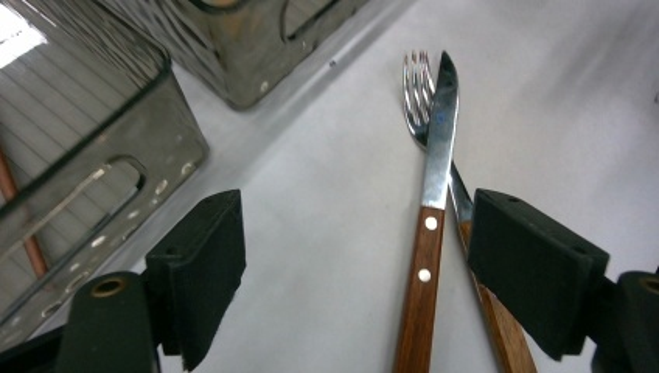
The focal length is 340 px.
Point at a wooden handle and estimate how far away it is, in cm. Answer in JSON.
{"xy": [415, 338], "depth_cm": 16.0}
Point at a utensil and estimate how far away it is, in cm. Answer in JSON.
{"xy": [507, 334], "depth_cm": 16.5}
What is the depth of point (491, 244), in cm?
8.9
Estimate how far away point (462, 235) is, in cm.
18.1
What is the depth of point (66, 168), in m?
0.102
